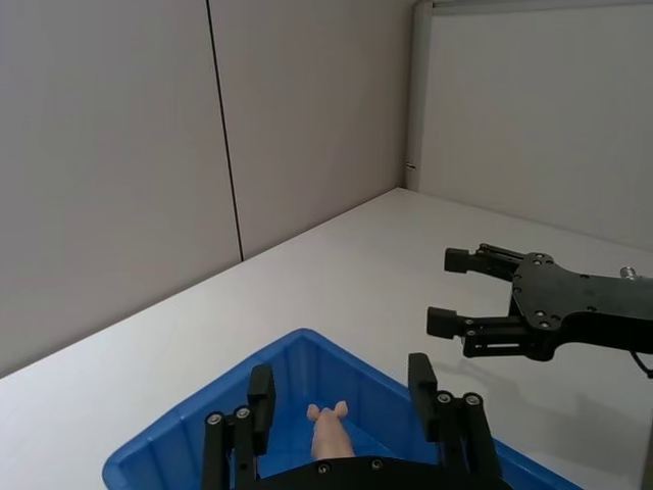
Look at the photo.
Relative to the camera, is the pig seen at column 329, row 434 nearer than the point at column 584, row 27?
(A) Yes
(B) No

(A) Yes

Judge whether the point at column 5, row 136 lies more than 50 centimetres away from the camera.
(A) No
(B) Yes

(A) No

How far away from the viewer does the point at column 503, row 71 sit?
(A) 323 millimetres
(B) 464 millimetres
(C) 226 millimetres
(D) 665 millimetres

(D) 665 millimetres

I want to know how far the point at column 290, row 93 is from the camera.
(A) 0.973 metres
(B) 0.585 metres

(B) 0.585 metres

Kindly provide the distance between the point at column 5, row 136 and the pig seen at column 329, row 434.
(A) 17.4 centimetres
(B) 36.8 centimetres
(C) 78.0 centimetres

(B) 36.8 centimetres

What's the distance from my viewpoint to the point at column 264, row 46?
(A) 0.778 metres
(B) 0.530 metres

(B) 0.530 metres

